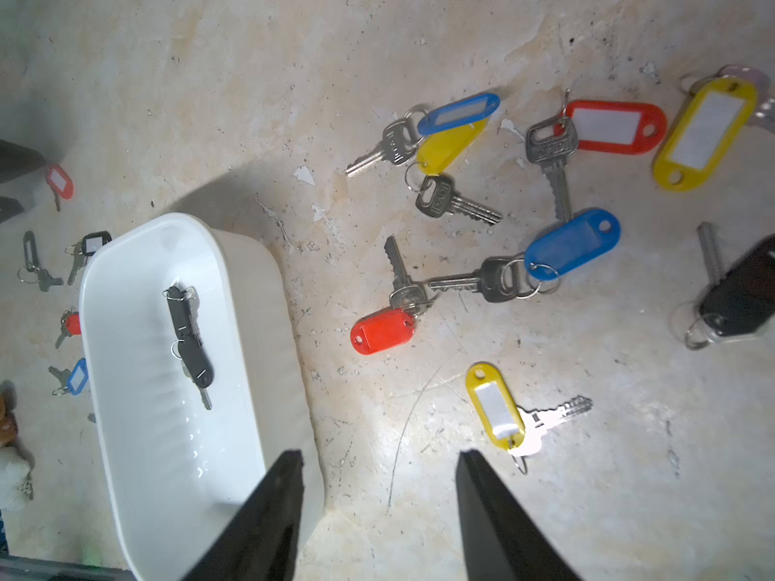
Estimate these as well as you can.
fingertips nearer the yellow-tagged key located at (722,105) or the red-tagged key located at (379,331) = red-tagged key
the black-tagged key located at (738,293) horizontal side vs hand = right
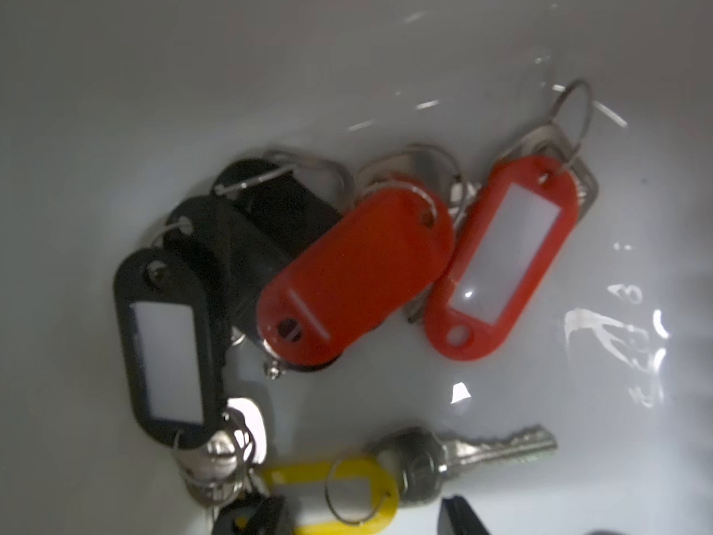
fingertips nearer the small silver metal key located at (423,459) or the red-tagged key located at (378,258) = small silver metal key
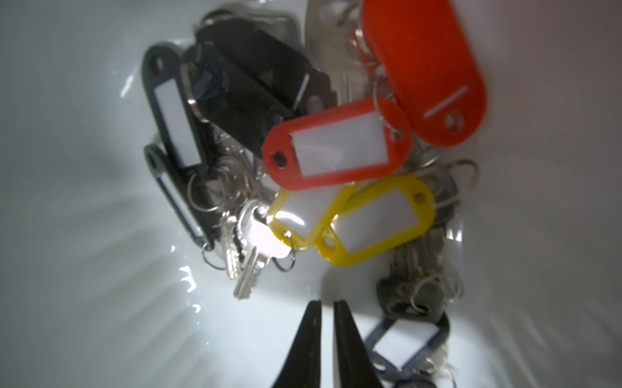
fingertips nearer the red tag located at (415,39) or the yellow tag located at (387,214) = yellow tag
